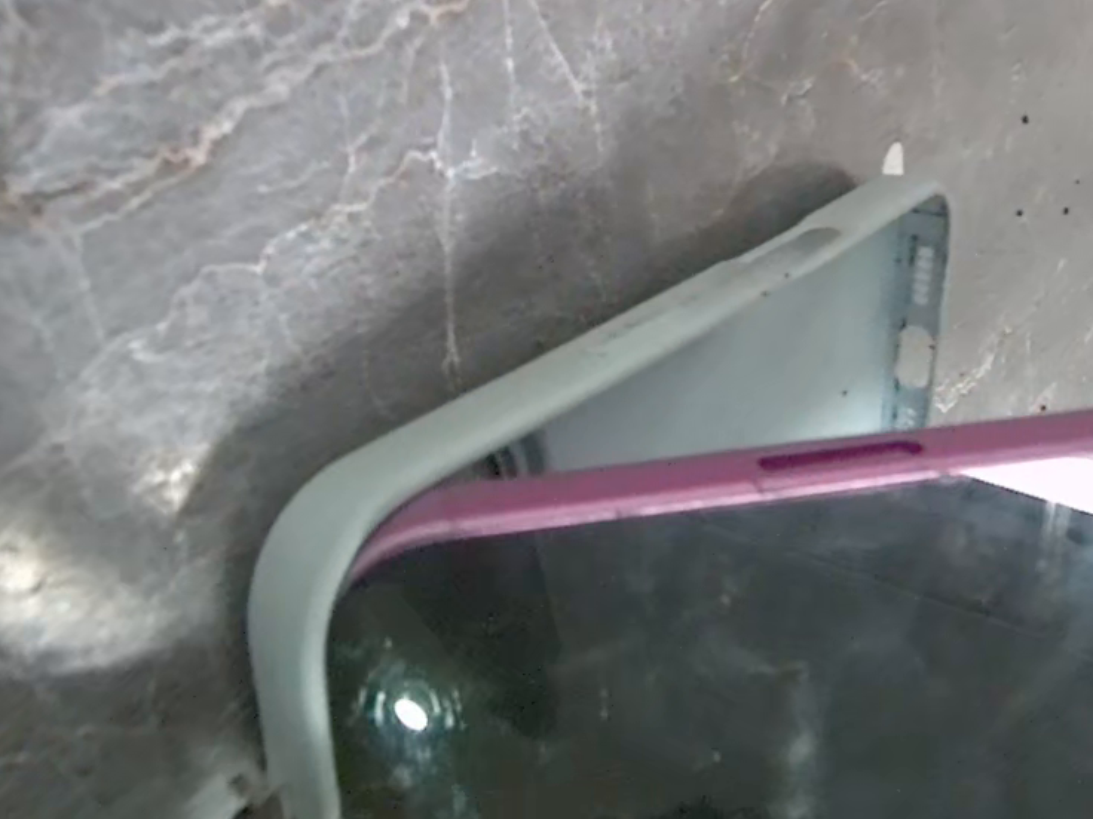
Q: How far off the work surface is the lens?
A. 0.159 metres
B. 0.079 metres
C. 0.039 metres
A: B. 0.079 metres
